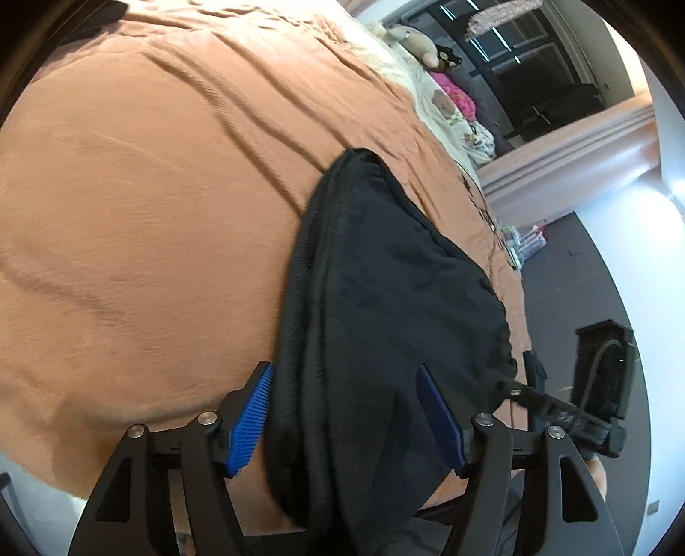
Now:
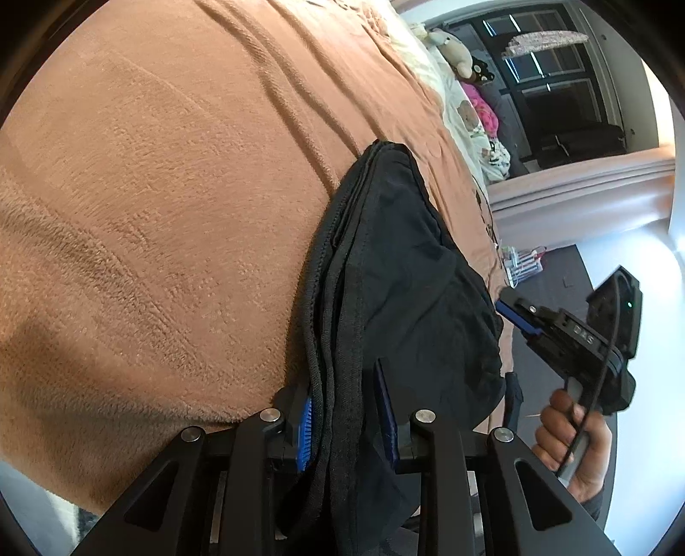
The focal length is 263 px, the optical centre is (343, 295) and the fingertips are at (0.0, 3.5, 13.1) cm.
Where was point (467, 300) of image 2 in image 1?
[465, 293]
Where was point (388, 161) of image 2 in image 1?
[357, 177]
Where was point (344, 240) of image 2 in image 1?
[318, 260]
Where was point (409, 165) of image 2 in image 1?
[380, 174]
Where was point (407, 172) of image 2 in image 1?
[379, 182]
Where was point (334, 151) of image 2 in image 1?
[298, 172]
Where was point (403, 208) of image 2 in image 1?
[379, 217]
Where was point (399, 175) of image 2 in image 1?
[370, 186]
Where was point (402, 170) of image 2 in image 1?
[373, 180]
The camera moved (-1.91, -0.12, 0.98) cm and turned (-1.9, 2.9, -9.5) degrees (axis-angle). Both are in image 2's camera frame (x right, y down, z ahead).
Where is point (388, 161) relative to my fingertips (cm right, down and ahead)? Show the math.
Match in image 1: (357, 177)
Lens distortion: noticeable, but triangulation still works here
With the camera's turn undone = (357, 177) rotated by (1.9, -2.9, 9.5) degrees = (364, 170)
Disparity in x = 364 − 388 = -24 px
Pixels from centre = 364 − 343 = 21 px
Depth = (focal length × move right − pixels from centre × move ahead) / disparity = (263 × (-1.91) − 21 × 0.98) / (-24) = (-502.33 − 20.58) / (-24) = -522.91 / (-24) = 21.8 cm
Right of the camera ≈ 4.2 cm
Down from the camera ≈ -12.4 cm
From the fingertips = (right, down, depth) − fingertips = (4.2, -12.4, 21.8) − (0.0, 3.5, 13.1) = (4.2, -15.9, 8.7) cm
Would the fingertips close on that exact spot? no
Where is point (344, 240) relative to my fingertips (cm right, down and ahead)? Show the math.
Match in image 1: (318, 260)
Lens distortion: small
With the camera's turn undone = (318, 260) rotated by (1.9, -2.9, 9.5) degrees = (311, 246)
Disparity in x = 311 − 344 = -33 px
Pixels from centre = 311 − 343 = -32 px
Depth = (focal length × move right − pixels from centre × move ahead) / disparity = (263 × (-1.91) − (-32) × 0.98) / (-33) = (-502.33 − (-31.36)) / (-33) = -470.97 / (-33) = 14.3 cm
Right of the camera = (x − centre x) × depth / focal length = (344 − 343) × 14.3 / 263 = 0.1 cm
Down from the camera = (y − centre y) × depth / focal length = (240 − 295) × 14.3 / 263 = -3.0 cm
From the fingertips = (right, down, depth) − fingertips = (0.1, -3.0, 14.3) − (0.0, 3.5, 13.1) = (0.1, -6.5, 1.2) cm
Would the fingertips close on that exact spot? no
